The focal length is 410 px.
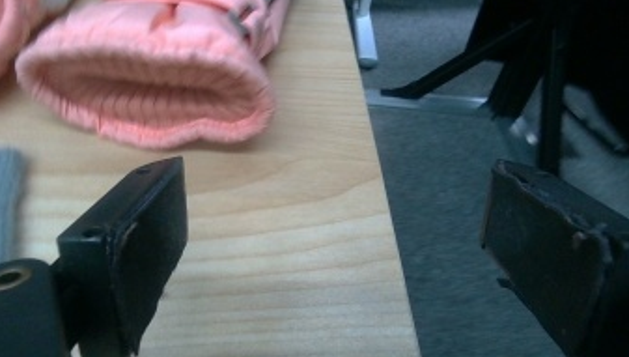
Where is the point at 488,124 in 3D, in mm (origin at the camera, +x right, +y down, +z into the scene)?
(520, -163, 1240)

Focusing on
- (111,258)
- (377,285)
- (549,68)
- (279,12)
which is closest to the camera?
(111,258)

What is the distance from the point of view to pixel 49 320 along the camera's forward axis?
0.051 m

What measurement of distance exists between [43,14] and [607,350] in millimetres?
278

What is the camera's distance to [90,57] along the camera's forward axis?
144 millimetres

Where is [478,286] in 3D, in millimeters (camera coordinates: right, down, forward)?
(333, 220, 850)

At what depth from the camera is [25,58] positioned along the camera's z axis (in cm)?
14.5

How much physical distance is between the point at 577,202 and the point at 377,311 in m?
0.074

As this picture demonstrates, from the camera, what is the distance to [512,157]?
3.764 feet

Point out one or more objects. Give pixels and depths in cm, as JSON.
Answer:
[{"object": "floor", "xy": [458, 184], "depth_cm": 104.9}, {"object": "pink glove cuff", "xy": [146, 96], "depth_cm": 16.2}]

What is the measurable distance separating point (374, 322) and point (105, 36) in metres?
0.136

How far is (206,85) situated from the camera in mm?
151

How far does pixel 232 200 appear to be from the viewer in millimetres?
158

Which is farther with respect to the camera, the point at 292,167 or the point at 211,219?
the point at 292,167

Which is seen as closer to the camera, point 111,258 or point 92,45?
point 111,258

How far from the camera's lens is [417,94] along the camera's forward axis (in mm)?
1241

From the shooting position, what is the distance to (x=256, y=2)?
19.1 cm

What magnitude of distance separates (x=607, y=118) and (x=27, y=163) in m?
1.480
